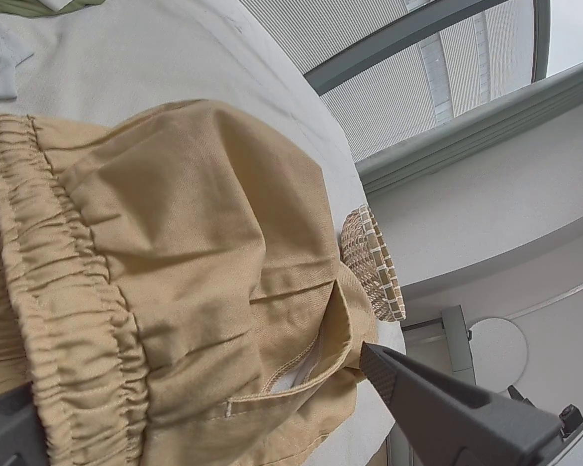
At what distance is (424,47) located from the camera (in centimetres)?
115.1

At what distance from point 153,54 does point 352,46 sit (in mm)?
1345

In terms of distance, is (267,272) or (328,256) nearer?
(267,272)

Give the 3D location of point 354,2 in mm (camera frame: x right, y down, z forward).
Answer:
(366, -1094, 987)

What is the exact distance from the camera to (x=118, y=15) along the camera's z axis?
0.197 m

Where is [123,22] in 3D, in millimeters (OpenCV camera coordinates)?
(-184, -251, 202)

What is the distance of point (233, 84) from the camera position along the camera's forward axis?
389mm

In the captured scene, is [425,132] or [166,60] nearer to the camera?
[166,60]

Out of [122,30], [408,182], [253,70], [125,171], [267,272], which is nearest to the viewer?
[125,171]

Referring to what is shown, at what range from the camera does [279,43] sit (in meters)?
1.118

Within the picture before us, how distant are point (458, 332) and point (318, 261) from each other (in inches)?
89.05

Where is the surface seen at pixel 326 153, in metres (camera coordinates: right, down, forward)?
(0.117, -0.252, 0.812)

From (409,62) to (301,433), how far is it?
163.5 centimetres

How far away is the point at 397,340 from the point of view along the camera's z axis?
0.873m

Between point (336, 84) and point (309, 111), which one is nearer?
point (309, 111)

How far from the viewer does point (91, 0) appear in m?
0.160

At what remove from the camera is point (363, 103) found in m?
1.444

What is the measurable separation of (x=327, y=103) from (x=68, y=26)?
1.446 metres

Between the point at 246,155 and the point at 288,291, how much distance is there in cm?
7.5

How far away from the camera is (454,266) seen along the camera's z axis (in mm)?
1733

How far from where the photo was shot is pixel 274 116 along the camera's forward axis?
1.657 ft

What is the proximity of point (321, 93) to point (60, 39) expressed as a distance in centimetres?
138.4

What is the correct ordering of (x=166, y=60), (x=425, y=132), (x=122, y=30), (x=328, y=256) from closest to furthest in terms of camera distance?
(x=328, y=256), (x=122, y=30), (x=166, y=60), (x=425, y=132)
